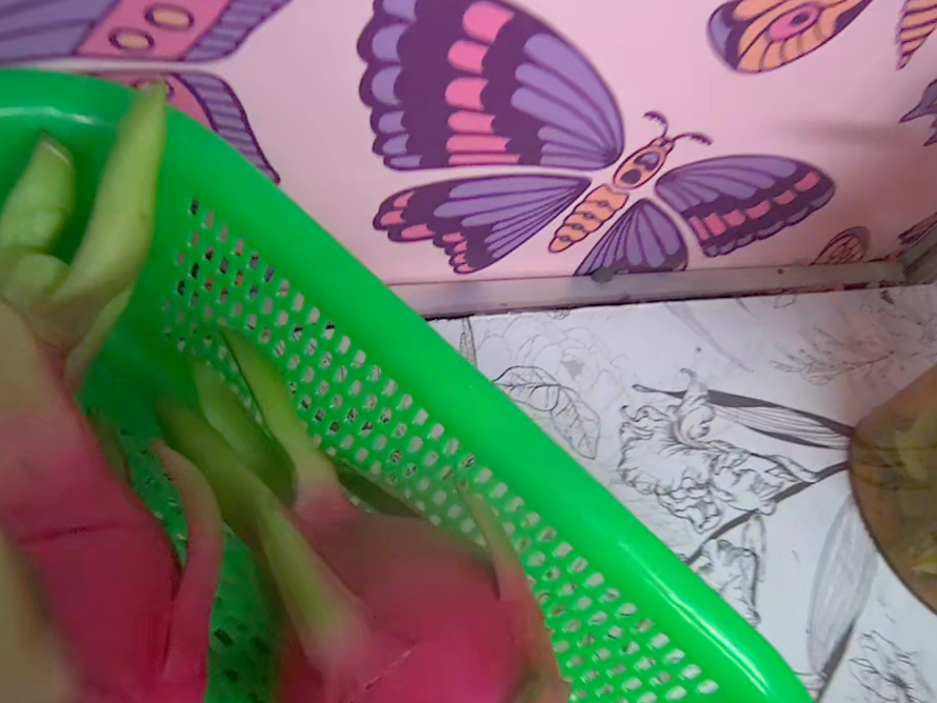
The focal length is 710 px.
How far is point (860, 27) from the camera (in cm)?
37.8
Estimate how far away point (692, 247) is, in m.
0.497
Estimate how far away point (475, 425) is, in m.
0.237
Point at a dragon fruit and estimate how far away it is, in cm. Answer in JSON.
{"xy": [421, 656], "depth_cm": 19.3}
